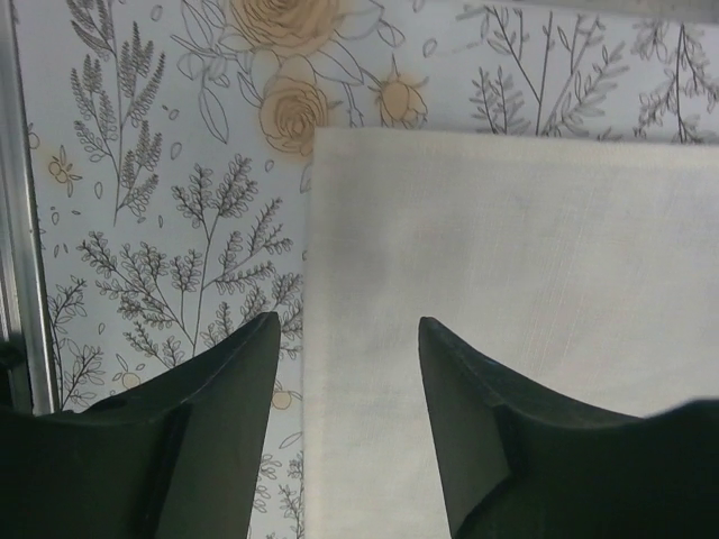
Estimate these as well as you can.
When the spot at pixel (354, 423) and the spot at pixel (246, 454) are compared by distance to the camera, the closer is the spot at pixel (246, 454).
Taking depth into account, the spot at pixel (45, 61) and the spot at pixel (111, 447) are 17.3 cm apart.
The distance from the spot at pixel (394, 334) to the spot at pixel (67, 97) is 15.8 cm.
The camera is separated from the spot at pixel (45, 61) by 16.3 cm.
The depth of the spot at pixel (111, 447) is 5.0 cm.
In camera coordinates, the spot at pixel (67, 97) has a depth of 16.6 cm.
